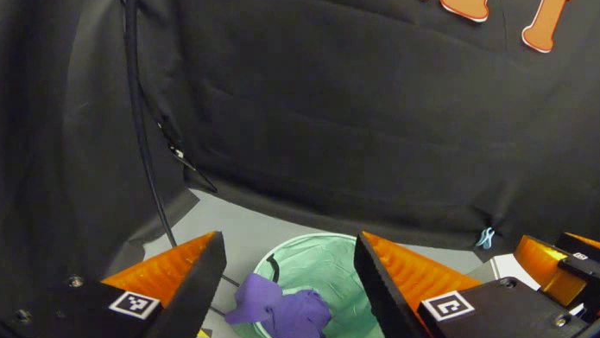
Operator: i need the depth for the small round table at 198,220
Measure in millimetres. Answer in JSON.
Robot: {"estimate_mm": null}
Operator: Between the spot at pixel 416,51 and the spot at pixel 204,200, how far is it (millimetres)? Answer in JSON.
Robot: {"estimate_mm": 1094}
